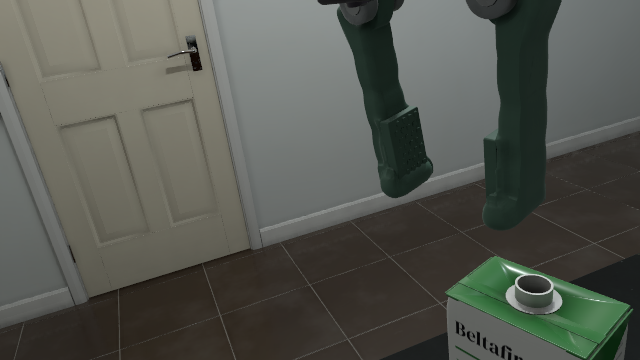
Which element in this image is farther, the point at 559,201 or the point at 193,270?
the point at 559,201

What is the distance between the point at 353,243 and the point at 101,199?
3.894 ft

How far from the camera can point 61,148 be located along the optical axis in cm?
205.3

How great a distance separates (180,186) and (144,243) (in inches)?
12.58

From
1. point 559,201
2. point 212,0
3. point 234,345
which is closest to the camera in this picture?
point 234,345

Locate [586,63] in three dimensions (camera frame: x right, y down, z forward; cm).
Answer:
(160.7, -70.3, 297.7)

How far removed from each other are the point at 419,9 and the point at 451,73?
396 millimetres

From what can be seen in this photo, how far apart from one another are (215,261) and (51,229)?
0.746 metres

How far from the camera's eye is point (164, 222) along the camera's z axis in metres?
2.318

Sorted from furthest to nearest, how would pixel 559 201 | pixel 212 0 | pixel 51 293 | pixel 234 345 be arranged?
pixel 559 201, pixel 51 293, pixel 212 0, pixel 234 345

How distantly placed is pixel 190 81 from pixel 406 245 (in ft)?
4.106

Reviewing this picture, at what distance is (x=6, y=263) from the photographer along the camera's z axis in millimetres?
2113

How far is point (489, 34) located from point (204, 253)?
1.886 metres

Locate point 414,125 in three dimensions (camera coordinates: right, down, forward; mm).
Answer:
(45, -26, 238)

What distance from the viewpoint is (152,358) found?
1.868 meters

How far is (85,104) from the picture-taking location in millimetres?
2034

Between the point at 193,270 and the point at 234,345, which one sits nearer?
the point at 234,345

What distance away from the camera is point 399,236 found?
8.066 ft

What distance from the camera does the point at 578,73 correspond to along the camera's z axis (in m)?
2.979

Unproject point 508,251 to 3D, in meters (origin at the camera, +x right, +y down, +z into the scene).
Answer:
(0.845, 0.321, 2.214)

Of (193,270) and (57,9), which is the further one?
(193,270)

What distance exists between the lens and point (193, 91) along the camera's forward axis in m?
2.177

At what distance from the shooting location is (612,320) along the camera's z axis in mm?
279
